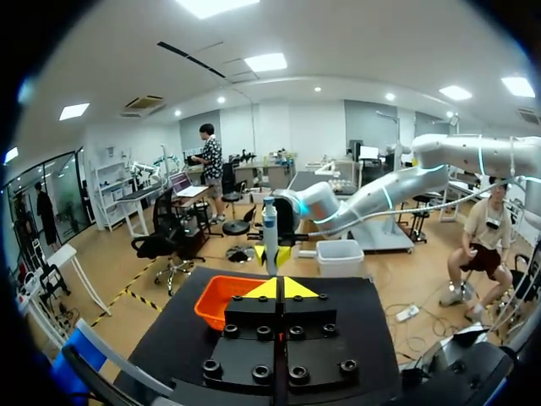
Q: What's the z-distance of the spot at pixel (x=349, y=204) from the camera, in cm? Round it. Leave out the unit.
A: 51
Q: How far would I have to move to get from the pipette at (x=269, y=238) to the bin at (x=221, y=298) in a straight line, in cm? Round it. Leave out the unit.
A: 35
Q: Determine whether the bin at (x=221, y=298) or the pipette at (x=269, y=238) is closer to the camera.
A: pipette
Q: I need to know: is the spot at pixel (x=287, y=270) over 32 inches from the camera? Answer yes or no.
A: yes
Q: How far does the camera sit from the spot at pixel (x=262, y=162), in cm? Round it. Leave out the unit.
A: 436
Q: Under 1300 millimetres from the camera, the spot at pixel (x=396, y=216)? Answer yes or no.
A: no
